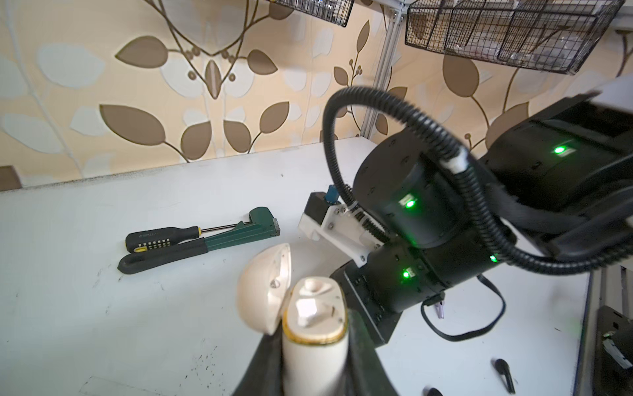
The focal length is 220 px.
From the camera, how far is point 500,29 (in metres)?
0.522

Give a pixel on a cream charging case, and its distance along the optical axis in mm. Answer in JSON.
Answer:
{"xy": [313, 346], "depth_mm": 62}

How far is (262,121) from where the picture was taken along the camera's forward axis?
630mm

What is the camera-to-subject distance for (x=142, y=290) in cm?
28.0

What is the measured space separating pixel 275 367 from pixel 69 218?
0.478 m

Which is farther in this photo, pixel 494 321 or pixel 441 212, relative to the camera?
pixel 494 321

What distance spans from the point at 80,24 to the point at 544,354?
0.832m

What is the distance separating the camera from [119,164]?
475mm

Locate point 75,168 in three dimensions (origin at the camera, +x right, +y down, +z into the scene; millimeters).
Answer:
(-474, -53, 436)

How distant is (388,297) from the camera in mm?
205

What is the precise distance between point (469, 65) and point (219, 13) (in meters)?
0.657

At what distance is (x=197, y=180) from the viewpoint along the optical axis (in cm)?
48.1

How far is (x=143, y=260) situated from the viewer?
0.979ft

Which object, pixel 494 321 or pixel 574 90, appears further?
pixel 574 90

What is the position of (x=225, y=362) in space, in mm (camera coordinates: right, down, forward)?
(-96, 165, 235)

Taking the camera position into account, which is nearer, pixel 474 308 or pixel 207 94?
pixel 474 308

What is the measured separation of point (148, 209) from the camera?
0.392 m

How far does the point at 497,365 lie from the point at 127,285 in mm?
473
